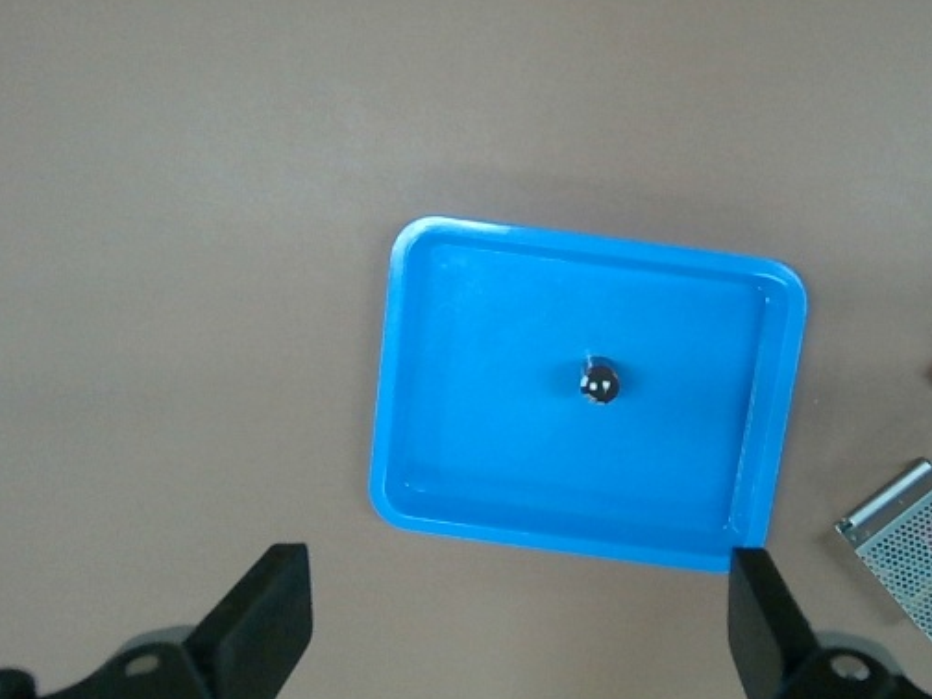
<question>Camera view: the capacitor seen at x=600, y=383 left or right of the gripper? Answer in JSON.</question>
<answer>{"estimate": "right"}</answer>
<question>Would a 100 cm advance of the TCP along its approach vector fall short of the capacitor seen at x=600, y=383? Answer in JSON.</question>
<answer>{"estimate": false}</answer>
